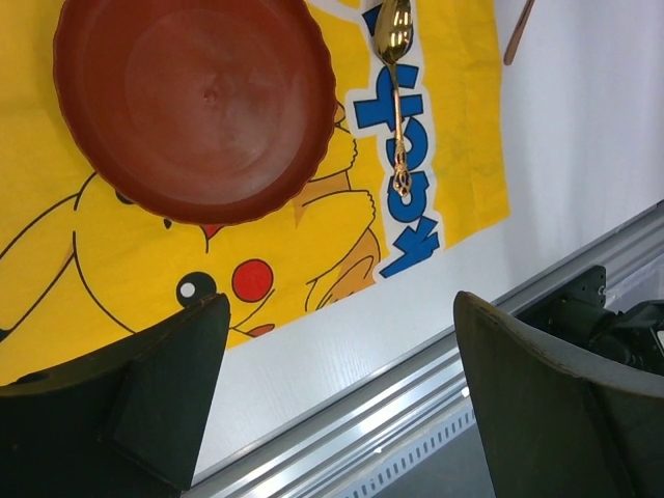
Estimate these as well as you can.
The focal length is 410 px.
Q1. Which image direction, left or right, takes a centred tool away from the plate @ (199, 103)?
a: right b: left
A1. a

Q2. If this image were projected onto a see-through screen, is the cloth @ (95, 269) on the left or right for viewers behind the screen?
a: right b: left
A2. a

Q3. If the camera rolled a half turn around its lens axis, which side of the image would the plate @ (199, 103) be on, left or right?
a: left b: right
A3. b

